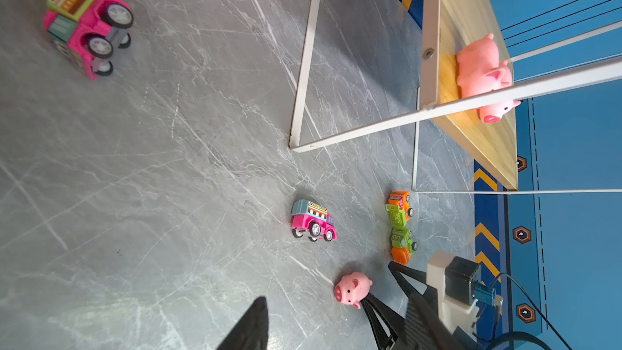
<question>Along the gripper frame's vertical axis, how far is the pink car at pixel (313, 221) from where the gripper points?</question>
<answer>In the gripper's own frame, the vertical correction needed to align with the pink car at pixel (313, 221) is 70 mm down.</answer>
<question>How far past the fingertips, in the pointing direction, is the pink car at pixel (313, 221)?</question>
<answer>142 mm more.</answer>
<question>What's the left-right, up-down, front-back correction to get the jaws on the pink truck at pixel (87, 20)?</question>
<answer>Roughly 143 mm to the left, 95 mm up and 103 mm forward.</answer>
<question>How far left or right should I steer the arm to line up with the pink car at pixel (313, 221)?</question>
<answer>Roughly 25 mm to the left for the pink car at pixel (313, 221).</answer>
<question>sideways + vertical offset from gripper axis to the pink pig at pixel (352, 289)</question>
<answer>The in-plane displacement from the gripper axis to the pink pig at pixel (352, 289) amounts to 18 mm to the right and 171 mm down.</answer>
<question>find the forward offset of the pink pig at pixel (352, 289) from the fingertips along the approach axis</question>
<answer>146 mm.</answer>
